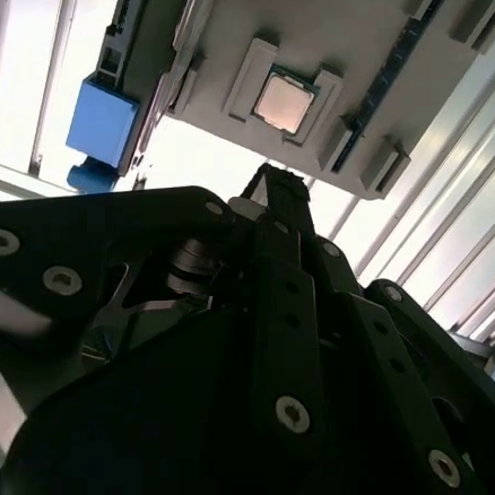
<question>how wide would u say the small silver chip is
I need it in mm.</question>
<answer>32</answer>
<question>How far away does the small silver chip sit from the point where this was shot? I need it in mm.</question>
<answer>299</answer>
